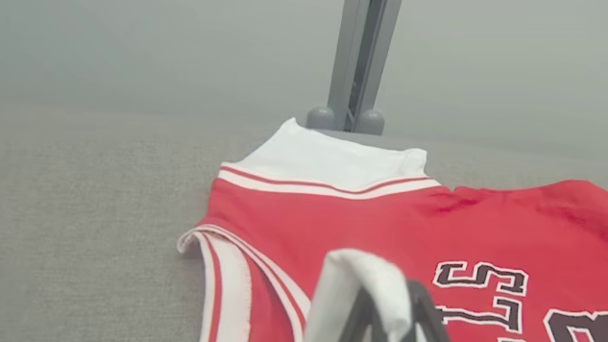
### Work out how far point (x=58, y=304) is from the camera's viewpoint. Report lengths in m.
0.247 m.

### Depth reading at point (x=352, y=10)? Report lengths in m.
0.648 m.

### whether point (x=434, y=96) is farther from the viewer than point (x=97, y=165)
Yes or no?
Yes.

